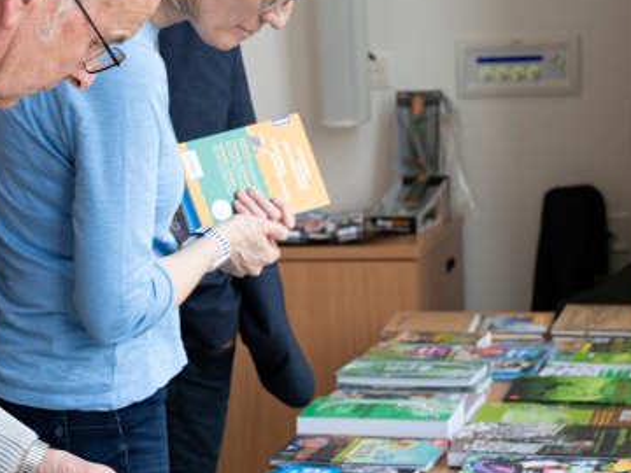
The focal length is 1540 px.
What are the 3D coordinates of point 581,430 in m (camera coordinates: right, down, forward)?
(0.41, 0.30, 2.42)

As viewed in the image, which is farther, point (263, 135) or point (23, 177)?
point (263, 135)

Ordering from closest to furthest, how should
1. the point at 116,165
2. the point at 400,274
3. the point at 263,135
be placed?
the point at 116,165 → the point at 263,135 → the point at 400,274

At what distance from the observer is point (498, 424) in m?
2.47

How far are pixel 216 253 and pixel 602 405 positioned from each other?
0.75 metres

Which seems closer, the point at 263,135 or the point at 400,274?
the point at 263,135

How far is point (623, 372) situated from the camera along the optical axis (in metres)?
2.82

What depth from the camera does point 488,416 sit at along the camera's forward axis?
253 centimetres

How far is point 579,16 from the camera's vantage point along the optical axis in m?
4.45

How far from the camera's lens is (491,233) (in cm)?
461

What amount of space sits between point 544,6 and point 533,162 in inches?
17.8

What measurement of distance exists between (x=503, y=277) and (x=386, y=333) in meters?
1.40

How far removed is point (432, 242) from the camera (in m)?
4.21

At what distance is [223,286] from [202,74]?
378mm

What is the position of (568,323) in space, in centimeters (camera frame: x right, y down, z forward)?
(53, 18, 330)

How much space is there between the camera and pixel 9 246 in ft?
6.54

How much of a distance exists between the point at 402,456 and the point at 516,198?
2.34m

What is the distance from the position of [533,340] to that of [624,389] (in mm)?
535

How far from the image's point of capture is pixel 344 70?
448 cm

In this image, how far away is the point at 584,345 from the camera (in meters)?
3.07

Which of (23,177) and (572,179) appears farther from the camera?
(572,179)

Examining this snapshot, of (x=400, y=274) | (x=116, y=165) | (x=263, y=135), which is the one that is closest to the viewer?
(x=116, y=165)

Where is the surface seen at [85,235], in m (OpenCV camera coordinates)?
(-0.28, 0.00, 1.88)
